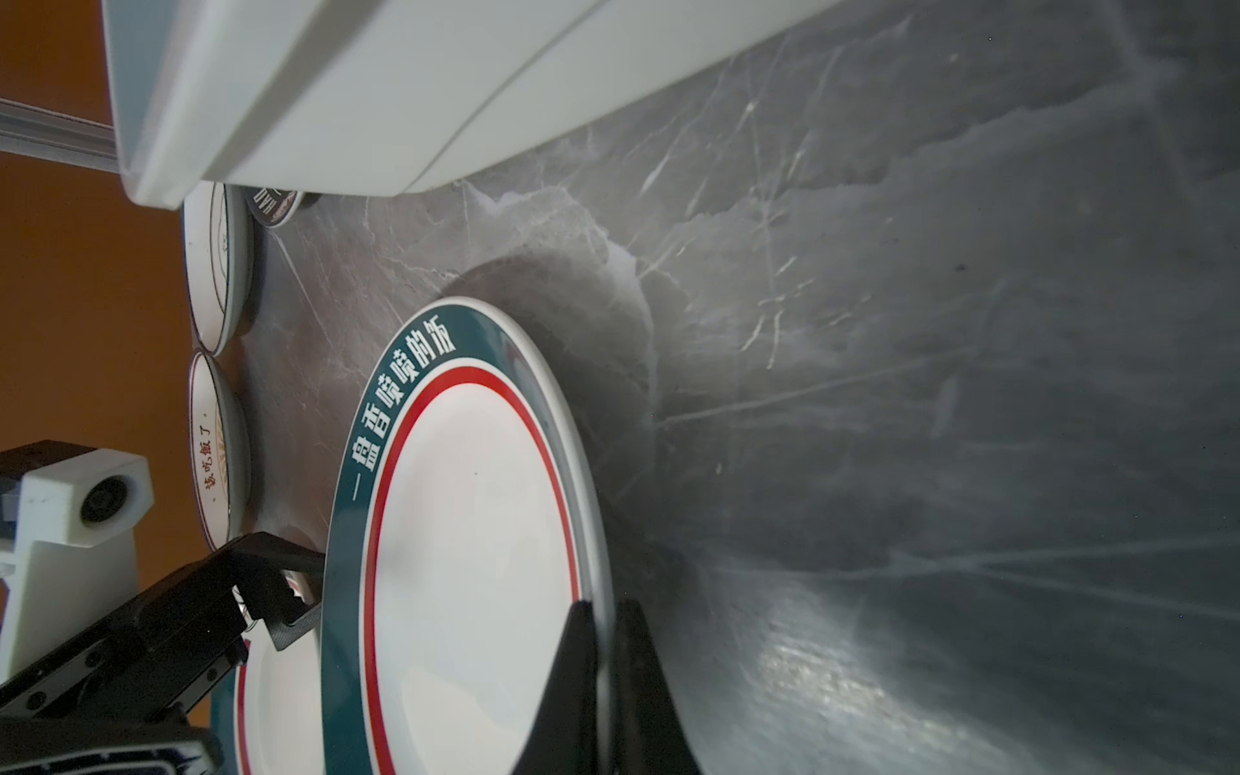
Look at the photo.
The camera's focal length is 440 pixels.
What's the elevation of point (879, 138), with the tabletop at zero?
Its height is 0.000 m.
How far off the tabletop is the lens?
It's 0.105 m up.
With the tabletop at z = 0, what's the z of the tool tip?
The drop is 0.036 m.
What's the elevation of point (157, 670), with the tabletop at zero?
Its height is 0.087 m.
